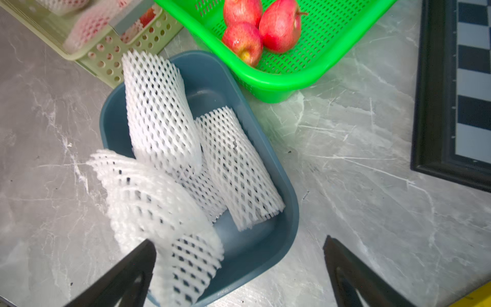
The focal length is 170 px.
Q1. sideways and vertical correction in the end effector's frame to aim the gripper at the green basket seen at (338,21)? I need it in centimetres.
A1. Move the gripper 16.2 cm to the right and 13.8 cm up.

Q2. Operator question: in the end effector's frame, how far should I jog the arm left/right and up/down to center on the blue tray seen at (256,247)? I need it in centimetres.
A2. In the end effector's frame, pointing the fingers straight at the blue tray seen at (256,247) calls for a shift of 1.8 cm to the right and 9.6 cm down.

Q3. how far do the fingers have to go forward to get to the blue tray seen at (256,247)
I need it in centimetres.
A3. 6.9 cm from the fingertips.

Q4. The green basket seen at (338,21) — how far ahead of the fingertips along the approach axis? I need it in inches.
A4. About 11.2 in, forward only.

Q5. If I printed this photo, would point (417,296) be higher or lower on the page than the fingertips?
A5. In the photo, point (417,296) appears lower than the fingertips.

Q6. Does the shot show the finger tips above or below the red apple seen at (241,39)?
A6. The finger tips appear below the red apple seen at (241,39) in the shot.

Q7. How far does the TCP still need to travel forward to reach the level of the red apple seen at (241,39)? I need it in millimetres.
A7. 203 mm from the fingertips.

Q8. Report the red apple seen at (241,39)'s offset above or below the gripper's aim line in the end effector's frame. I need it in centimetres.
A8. For the arm to point straight at the red apple seen at (241,39), its up/down shift in the gripper frame is 10.8 cm up.

